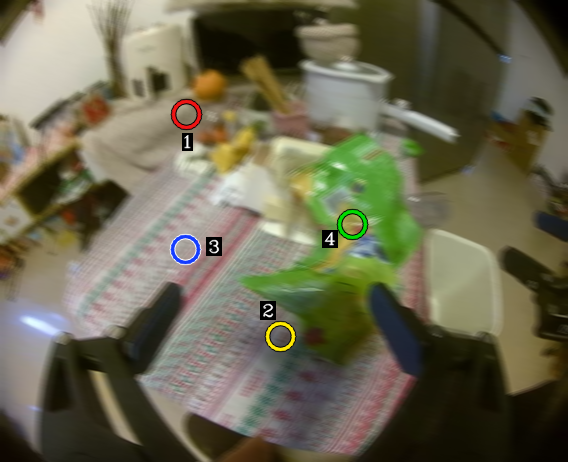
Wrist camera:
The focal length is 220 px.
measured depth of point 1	61 centimeters
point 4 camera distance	20 centimeters
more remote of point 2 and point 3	Point 3
